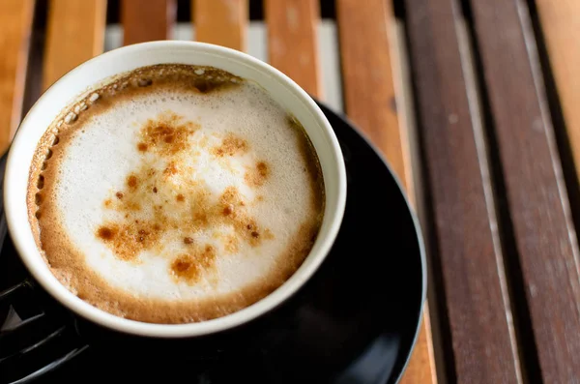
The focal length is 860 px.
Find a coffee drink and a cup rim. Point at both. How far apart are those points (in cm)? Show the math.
Coffee drink: at (175, 194), depth ≈ 23.0 cm
Cup rim: at (203, 325), depth ≈ 21.1 cm
Offset across the image ≈ 3.3 cm
Depth offset = 23.0 − 21.1 = 1.9 cm
Straight-line distance = √(offset across the image² + depth offset²) = √(3.3² + 1.9²) = 3.8 cm
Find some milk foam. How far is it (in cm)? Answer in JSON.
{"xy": [197, 164], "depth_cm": 23.6}
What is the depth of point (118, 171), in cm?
23.5
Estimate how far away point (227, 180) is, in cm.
23.5
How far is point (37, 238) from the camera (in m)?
0.228
